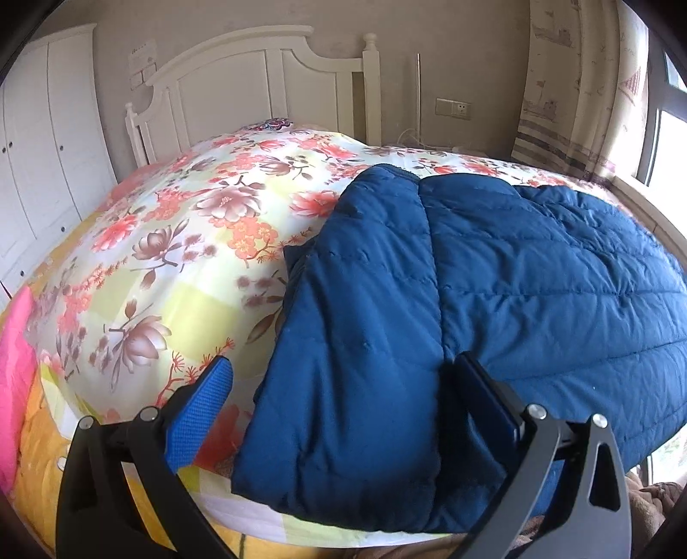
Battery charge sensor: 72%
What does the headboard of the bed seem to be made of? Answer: It seems to be made of painted wood.
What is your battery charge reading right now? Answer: My battery charge reads 72%.
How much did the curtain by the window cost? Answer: I can't tell what the curtain cost from a photo.
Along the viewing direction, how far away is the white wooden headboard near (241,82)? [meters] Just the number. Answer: 0.943
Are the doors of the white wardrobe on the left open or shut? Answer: The wardrobe doors are shut.
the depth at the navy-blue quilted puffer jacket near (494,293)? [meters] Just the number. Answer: 0.132
